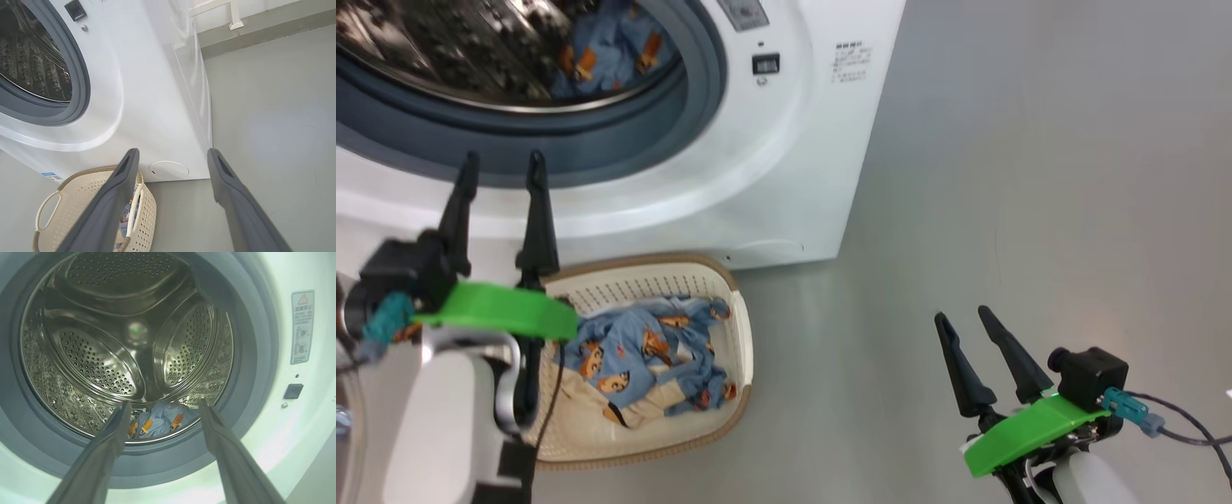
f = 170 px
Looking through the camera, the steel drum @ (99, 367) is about 54.6 cm away.
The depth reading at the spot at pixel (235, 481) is 6.2 cm.
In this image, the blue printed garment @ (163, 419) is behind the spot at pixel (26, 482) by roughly 19.6 cm.
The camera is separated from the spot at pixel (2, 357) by 17.9 cm.
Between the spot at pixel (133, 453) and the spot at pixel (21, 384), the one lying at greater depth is the spot at pixel (133, 453).
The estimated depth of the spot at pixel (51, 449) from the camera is 22.6 cm.
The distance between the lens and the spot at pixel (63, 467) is 22.7 cm.
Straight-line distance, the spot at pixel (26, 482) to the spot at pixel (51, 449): 5.6 cm.
